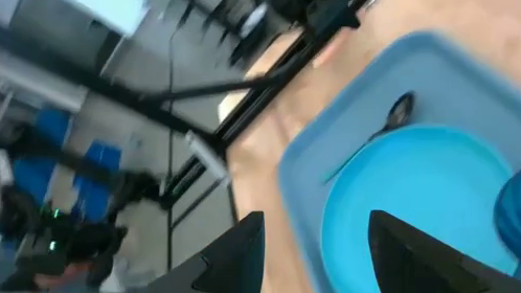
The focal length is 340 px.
Lateral offset direction of the plate at column 429, row 174 relative to the TCP: left or right? Use a full sentence. Answer: The side of the gripper that the plate at column 429, row 174 is on is the right.
How far from the tips of my gripper is the spoon? Use a full sentence. Answer: The separation between the fingertips and the spoon measures 41.2 centimeters.
How far does the hand need to go straight ahead to be even with the plate at column 429, row 174? Use a full sentence. Answer: Depth-wise, along the approach, the plate at column 429, row 174 lies in front of the fingers by 30.1 centimeters.
The tray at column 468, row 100 is to the right of the end effector, true? Answer yes or no. Answer: yes
how much further does the gripper need to advance to be level with the tray
Use a full sentence. Answer: Along the gripper's pointing direction, the tray lies ahead of the fingertips by 33.9 centimeters.
